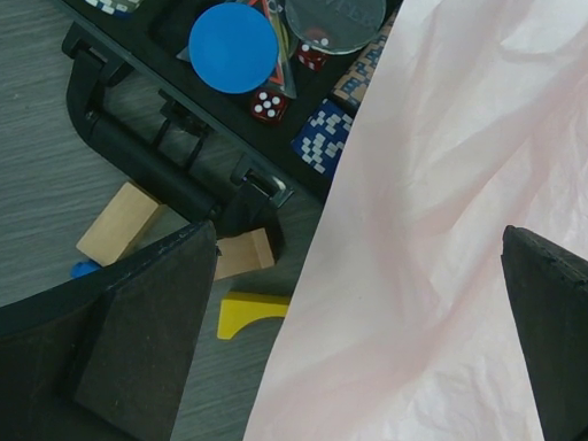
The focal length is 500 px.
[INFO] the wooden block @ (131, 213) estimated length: 2.0 inches.
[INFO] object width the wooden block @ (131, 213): 1.1 inches.
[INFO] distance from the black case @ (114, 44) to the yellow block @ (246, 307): 6.7 inches.
